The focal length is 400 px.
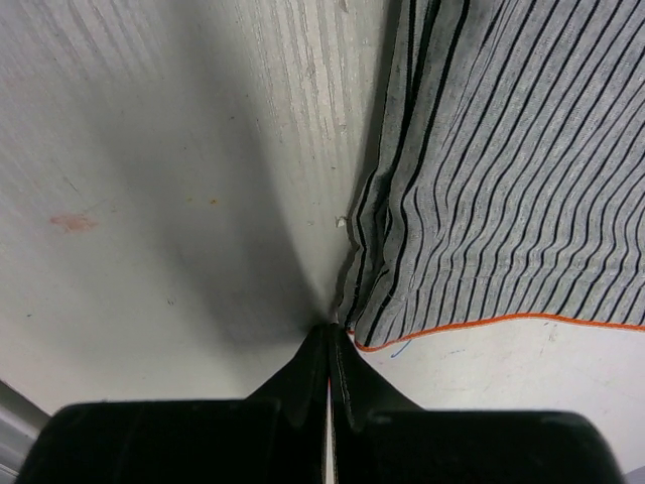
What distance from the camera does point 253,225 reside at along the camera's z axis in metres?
0.12

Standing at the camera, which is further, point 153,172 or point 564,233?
point 564,233

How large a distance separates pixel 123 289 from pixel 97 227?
0.02 metres

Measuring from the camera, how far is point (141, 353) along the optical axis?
0.14m

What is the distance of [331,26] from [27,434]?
0.585ft

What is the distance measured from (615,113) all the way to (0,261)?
0.17 metres

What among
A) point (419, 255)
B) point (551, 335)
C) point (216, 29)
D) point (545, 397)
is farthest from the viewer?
point (545, 397)

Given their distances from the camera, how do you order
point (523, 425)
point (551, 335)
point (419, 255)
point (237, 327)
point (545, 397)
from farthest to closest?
point (545, 397)
point (551, 335)
point (237, 327)
point (419, 255)
point (523, 425)

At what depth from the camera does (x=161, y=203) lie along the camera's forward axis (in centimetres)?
10.4

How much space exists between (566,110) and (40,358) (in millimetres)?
179

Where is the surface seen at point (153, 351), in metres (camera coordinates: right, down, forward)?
(-0.063, 0.037, 0.141)

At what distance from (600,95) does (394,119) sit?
0.06 metres

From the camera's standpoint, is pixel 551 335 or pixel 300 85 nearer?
pixel 300 85

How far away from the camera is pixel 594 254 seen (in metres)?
0.14

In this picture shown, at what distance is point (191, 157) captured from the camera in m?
0.10

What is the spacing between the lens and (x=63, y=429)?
33mm

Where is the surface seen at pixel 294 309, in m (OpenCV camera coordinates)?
(-0.013, 0.022, 0.147)

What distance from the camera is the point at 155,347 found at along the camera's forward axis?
0.14 m

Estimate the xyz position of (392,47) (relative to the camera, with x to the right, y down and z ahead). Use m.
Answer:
(0.015, -0.048, 0.095)

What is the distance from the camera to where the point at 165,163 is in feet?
0.32

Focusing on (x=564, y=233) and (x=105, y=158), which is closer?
(x=105, y=158)

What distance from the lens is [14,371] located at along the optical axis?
129 mm
